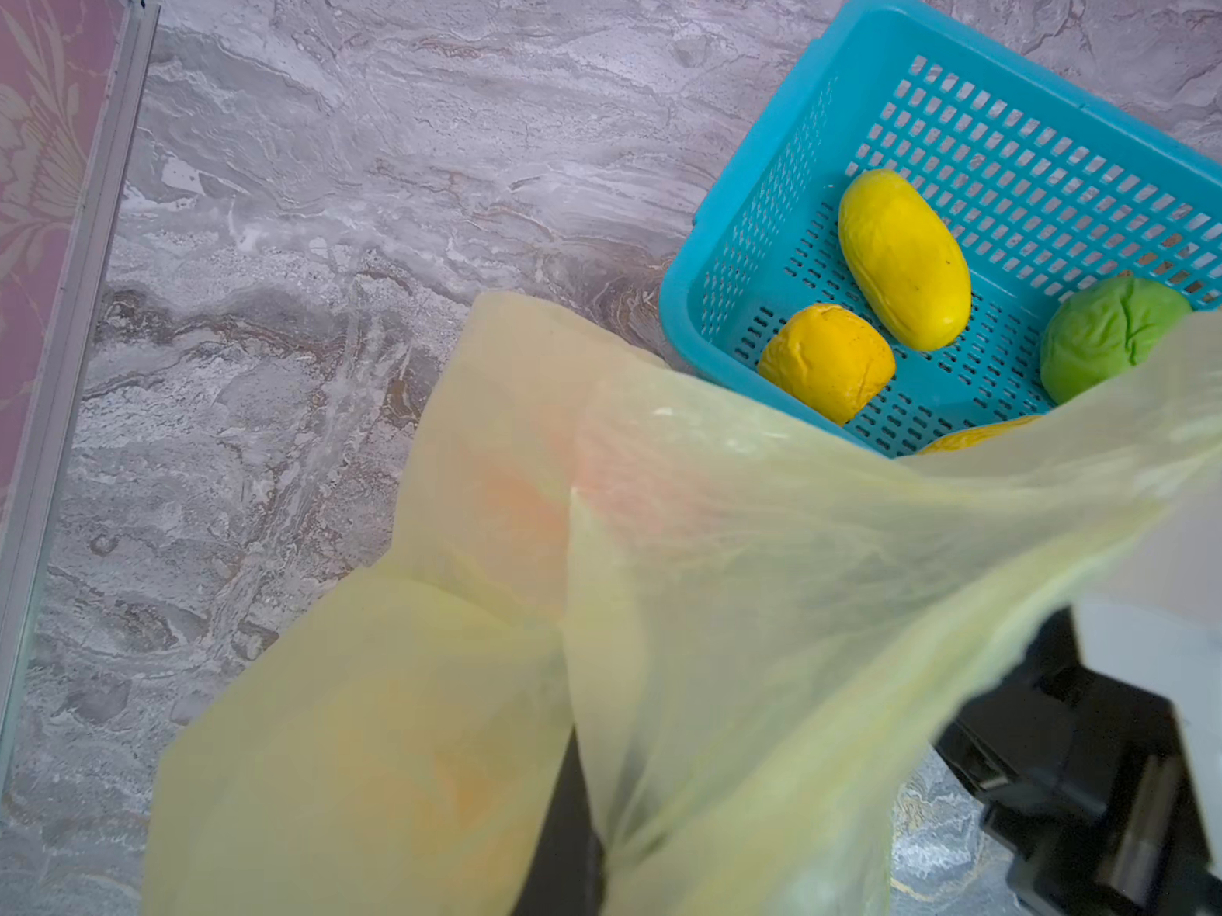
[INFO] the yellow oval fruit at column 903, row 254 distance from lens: 32.7 centimeters.
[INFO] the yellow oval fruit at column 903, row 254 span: 11.7 centimeters.
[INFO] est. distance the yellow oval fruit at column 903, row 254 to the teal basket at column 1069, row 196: 10.7 centimeters.
